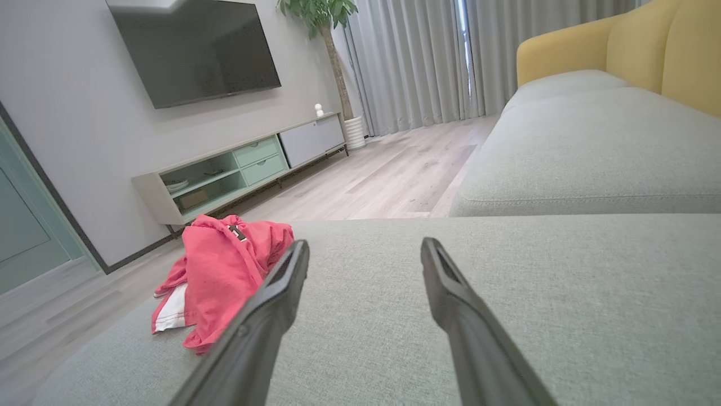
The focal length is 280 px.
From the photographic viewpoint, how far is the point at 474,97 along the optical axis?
3.21m

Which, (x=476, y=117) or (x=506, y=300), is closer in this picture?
(x=506, y=300)

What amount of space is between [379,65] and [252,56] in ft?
5.81

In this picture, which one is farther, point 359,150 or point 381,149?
point 359,150

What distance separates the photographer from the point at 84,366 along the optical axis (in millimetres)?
345

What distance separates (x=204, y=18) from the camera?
206.4cm

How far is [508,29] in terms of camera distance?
2.77 metres

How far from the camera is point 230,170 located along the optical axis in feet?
6.93

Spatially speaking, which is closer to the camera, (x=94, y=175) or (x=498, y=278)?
(x=498, y=278)

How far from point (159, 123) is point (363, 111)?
8.767 feet

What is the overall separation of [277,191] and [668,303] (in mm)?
2562

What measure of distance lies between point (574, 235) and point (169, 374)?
0.45 m

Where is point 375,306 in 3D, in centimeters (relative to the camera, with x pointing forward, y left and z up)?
(27.4, -1.5, -8.0)

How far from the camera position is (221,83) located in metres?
2.19

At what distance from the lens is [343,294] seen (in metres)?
0.31

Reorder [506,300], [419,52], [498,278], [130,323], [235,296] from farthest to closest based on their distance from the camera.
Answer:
[419,52] → [130,323] → [235,296] → [498,278] → [506,300]

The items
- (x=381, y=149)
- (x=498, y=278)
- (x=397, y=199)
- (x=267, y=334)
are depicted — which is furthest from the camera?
(x=381, y=149)

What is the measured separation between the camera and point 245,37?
7.734 feet

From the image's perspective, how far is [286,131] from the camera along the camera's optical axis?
2403 millimetres

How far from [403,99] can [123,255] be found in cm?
336.8

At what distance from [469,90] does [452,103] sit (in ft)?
0.75

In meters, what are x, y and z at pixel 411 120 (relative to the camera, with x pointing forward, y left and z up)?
(3.707, -0.680, 1.393)

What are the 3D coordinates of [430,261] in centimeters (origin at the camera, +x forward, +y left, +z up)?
(9.7, -2.4, -1.3)
